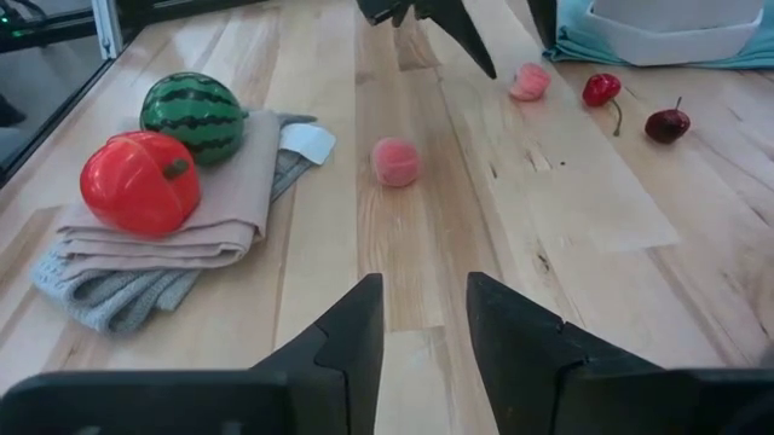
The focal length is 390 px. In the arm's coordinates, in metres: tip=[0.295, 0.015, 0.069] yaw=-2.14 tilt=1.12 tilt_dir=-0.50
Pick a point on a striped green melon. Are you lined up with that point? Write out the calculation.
Striped green melon: pixel (191, 110)
Spot straight below the gripper: (437, 397)
Error right in the picture ≈ -0.134 m
Error up in the picture ≈ 0.148 m
Picture right, in the arm's axes = (cos(yaw), sin(yaw)) = (cos(-2.14), sin(-2.14)) = (-0.539, -0.842)
Picture up, in the arm's axes = (-sin(yaw), cos(yaw)) = (0.842, -0.539)
Move = error right · picture right + error up · picture up = -0.134 · (-0.539, -0.842) + 0.148 · (0.842, -0.539) = (0.197, 0.033) m
Goal = tip + move = (0.295, 0.015) + (0.197, 0.033) = (0.492, 0.048) m
Distance to move = √(0.197² + 0.033²) = 0.200 m
Lined up (within 0.02 m)? 0.200 ≥ 0.02, so no
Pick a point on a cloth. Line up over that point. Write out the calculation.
Cloth: pixel (582, 46)
Spot straight below the gripper: (437, 397)
Error right in the picture ≈ 0.145 m
Error up in the picture ≈ 0.276 m
Picture right, in the arm's axes = (cos(yaw), sin(yaw)) = (cos(-2.14), sin(-2.14)) = (-0.539, -0.842)
Picture up, in the arm's axes = (-sin(yaw), cos(yaw)) = (0.842, -0.539)
Move = error right · picture right + error up · picture up = 0.145 · (-0.539, -0.842) + 0.276 · (0.842, -0.539) = (0.154, -0.271) m
Goal = tip + move = (0.295, 0.015) + (0.154, -0.271) = (0.449, -0.256) m
Distance to move = √(0.154² + (-0.271)²) = 0.312 m
Lined up to begin with (within 0.02 m)? 0.312 ≥ 0.02, so no
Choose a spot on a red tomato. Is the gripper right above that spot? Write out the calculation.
Red tomato: pixel (140, 192)
Spot straight below the gripper: (437, 397)
Error right in the picture ≈ -0.146 m
Error up in the picture ≈ 0.088 m
Picture right, in the arm's axes = (cos(yaw), sin(yaw)) = (cos(-2.14), sin(-2.14)) = (-0.539, -0.842)
Picture up, in the arm's axes = (-sin(yaw), cos(yaw)) = (0.842, -0.539)
Move = error right · picture right + error up · picture up = -0.146 · (-0.539, -0.842) + 0.088 · (0.842, -0.539) = (0.153, 0.075) m
Goal = tip + move = (0.295, 0.015) + (0.153, 0.075) = (0.448, 0.090) m
Distance to move = √(0.153² + 0.075²) = 0.170 m
Lined up (within 0.02 m)? 0.170 ≥ 0.02, so no
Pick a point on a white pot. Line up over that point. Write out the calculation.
White pot: pixel (643, 47)
Spot straight below the gripper: (437, 397)
Error right in the picture ≈ 0.180 m
Error up in the picture ≈ 0.244 m
Picture right, in the arm's axes = (cos(yaw), sin(yaw)) = (cos(-2.14), sin(-2.14)) = (-0.539, -0.842)
Picture up, in the arm's axes = (-sin(yaw), cos(yaw)) = (0.842, -0.539)
Move = error right · picture right + error up · picture up = 0.180 · (-0.539, -0.842) + 0.244 · (0.842, -0.539) = (0.108, -0.283) m
Goal = tip + move = (0.295, 0.015) + (0.108, -0.283) = (0.403, -0.268) m
Distance to move = √(0.108² + (-0.283)²) = 0.303 m
Lined up to begin with (within 0.02 m)? 0.303 ≥ 0.02, so no
